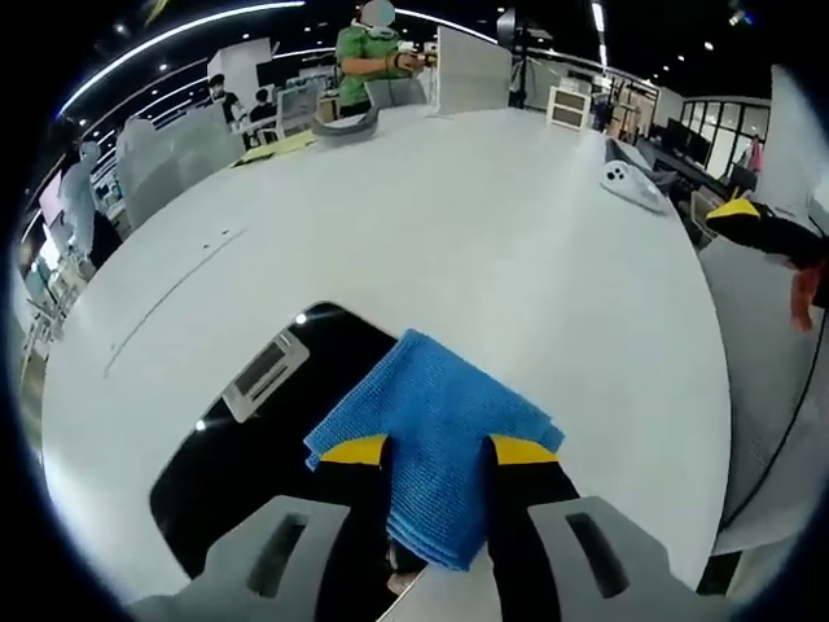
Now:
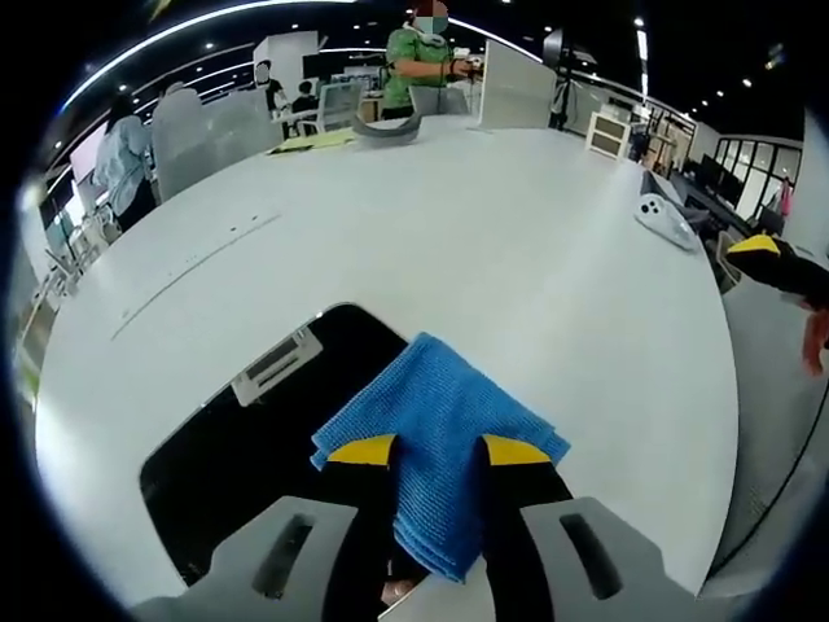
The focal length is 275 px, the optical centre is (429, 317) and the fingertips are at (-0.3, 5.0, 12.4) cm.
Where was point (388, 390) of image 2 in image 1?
[376, 389]
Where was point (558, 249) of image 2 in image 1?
[526, 225]
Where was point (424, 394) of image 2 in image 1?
[415, 392]
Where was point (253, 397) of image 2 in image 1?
[249, 412]
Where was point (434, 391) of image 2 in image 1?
[426, 389]
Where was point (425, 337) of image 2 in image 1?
[412, 334]
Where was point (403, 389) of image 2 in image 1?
[393, 388]
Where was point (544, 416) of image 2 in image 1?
[538, 405]
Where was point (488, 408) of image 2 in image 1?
[484, 403]
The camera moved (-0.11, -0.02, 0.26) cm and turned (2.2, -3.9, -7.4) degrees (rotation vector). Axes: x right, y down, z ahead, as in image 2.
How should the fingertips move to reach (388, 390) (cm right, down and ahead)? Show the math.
In image 1: (376, 389)
Lens distortion: small
Corrected for the turn = (376, 389) rotated by (-2.2, 3.9, 7.4) degrees = (385, 393)
Parallax in x = 385 − 388 = -3 px, too small to triangulate
Estimated depth ≈ 12.7 cm
Right of the camera ≈ -2.0 cm
Down from the camera ≈ 3.5 cm
Offset = (right, down, depth) − fingertips = (-2.0, 3.5, 12.7) − (-0.3, 5.0, 12.4) = (-1.7, -1.5, 0.3) cm
If I closed now, would that point be between the fingertips? maybe
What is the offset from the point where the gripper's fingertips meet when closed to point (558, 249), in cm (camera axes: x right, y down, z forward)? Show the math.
In image 1: (526, 225)
Lens distortion: small
Corrected for the turn = (526, 225) rotated by (-2.2, 3.9, 7.4) degrees = (557, 249)
Parallax in x = 557 − 558 = -1 px, too small to triangulate
Estimated depth ≈ 26.5 cm
Right of the camera ≈ 13.9 cm
Down from the camera ≈ -7.2 cm
Offset = (right, down, depth) − fingertips = (13.9, -7.2, 26.5) − (-0.3, 5.0, 12.4) = (14.2, -12.2, 14.1) cm
If I closed now, would that point be between the fingertips? no
